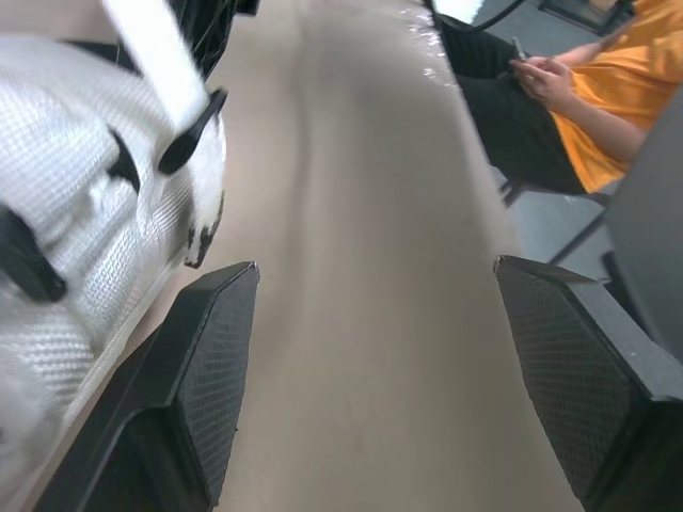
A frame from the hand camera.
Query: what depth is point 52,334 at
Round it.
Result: The depth is 7 cm.
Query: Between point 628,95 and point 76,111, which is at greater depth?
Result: The more distant is point 628,95.
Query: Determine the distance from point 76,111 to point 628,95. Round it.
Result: About 107 cm.
